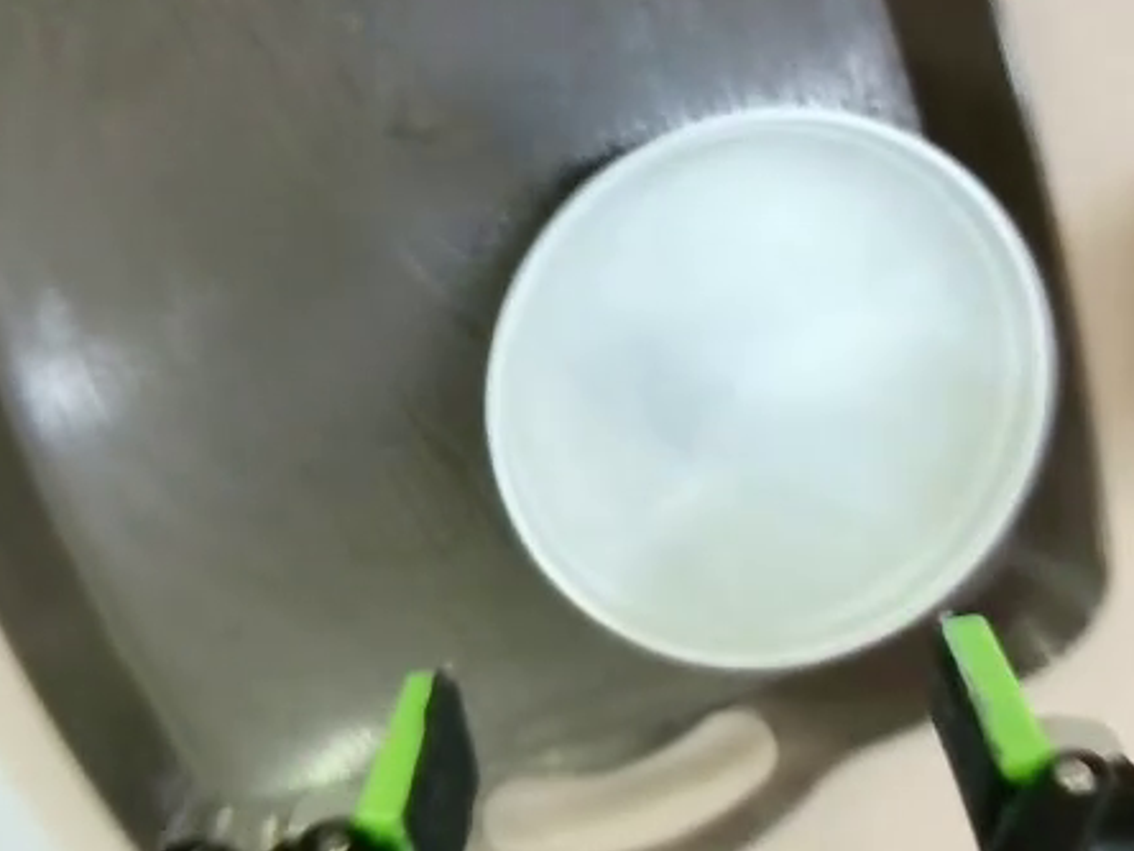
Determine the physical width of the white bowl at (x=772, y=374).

11.7 cm

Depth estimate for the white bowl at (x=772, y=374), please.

22.6 cm

